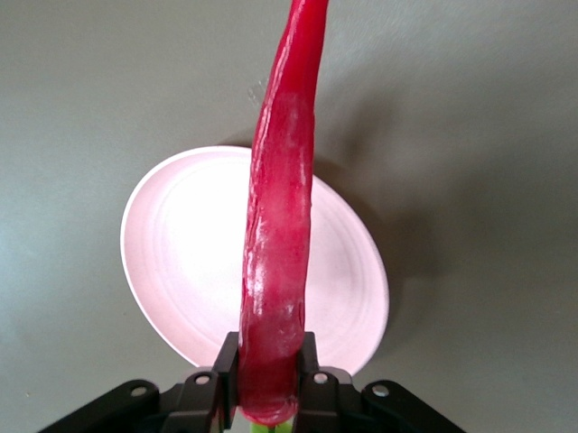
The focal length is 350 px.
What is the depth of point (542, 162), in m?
0.18
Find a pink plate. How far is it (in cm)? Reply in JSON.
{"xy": [183, 220], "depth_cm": 25.5}
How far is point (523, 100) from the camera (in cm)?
17.3
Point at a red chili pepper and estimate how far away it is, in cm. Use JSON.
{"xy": [275, 257], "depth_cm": 12.4}
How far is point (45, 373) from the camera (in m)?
0.42
